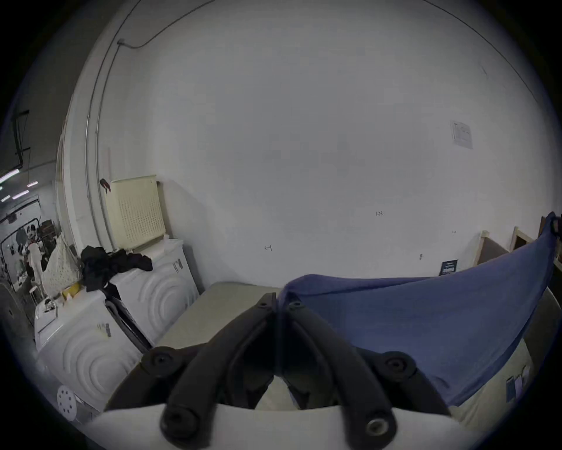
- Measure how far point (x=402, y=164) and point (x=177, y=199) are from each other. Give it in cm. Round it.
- 146 centimeters
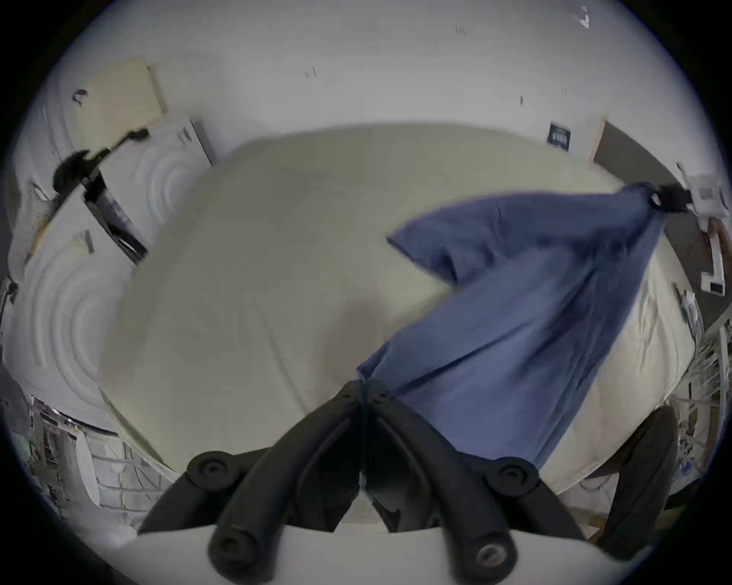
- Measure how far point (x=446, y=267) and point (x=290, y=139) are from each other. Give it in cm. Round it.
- 84 centimeters
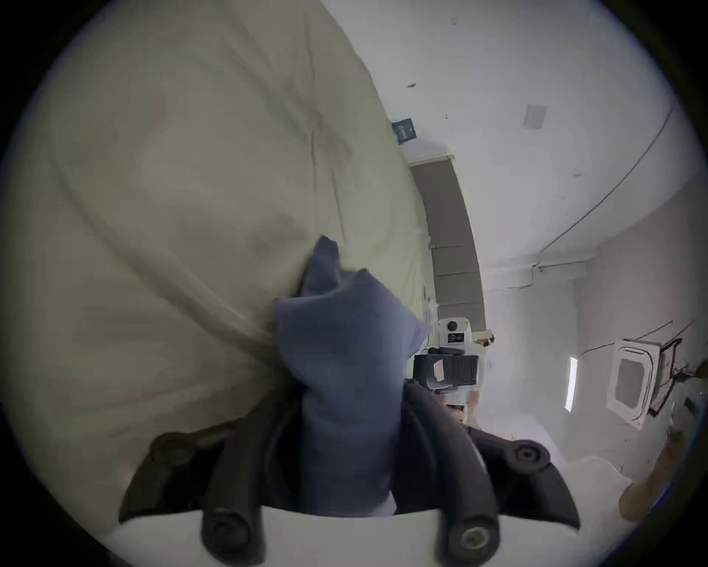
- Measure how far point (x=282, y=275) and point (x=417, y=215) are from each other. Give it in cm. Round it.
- 87 centimeters
